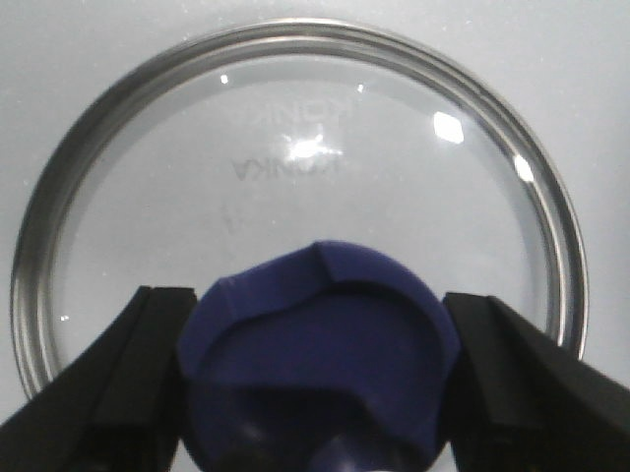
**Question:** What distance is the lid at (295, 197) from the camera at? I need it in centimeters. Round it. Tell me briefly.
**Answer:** The depth of the lid at (295, 197) is 16 cm.

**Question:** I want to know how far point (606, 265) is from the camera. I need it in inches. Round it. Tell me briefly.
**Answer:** Looking through the camera, point (606, 265) is about 6 in away.

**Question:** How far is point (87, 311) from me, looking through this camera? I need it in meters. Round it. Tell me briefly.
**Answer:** From the lens, point (87, 311) is about 0.16 m away.

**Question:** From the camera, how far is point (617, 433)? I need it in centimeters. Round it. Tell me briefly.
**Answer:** Point (617, 433) has a depth from the camera of 7 cm.

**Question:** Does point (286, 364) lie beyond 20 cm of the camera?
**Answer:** no

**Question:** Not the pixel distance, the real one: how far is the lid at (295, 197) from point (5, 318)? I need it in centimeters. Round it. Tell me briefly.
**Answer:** Measured point to point, the lid at (295, 197) and point (5, 318) are 10 cm apart.

